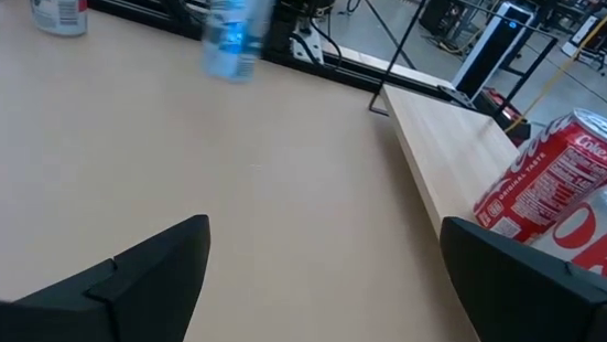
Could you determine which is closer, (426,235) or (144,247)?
(144,247)

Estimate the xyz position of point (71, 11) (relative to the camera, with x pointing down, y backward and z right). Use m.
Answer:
(-0.187, -0.406, -0.273)

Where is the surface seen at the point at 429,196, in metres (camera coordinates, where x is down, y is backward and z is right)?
(0.025, -0.353, 0.123)

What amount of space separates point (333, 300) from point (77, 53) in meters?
0.402

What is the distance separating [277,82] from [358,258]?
0.314 m

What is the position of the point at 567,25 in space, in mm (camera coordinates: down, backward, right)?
(-1695, -4199, 3089)

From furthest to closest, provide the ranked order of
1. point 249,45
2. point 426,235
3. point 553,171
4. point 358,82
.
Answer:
point 358,82, point 426,235, point 249,45, point 553,171

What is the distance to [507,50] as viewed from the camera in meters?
1.903

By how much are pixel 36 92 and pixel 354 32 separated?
3721mm

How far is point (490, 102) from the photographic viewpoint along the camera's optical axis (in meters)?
2.103

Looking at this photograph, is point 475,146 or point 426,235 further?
point 475,146

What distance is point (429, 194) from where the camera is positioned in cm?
35.4

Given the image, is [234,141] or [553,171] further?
[234,141]

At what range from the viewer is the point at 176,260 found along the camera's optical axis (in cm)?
8.0

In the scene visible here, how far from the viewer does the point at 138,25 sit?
51.8 cm

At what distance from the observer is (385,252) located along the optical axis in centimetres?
33.3

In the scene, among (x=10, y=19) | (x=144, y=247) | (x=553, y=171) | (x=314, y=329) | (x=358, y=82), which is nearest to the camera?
(x=144, y=247)

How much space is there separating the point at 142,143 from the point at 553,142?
349mm

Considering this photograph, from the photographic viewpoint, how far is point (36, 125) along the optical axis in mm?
306

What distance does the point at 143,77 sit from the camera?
16.53 inches

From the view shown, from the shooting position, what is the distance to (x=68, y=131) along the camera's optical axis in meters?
0.313

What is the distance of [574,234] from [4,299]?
1.114 feet

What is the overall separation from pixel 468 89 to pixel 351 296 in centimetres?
210.7
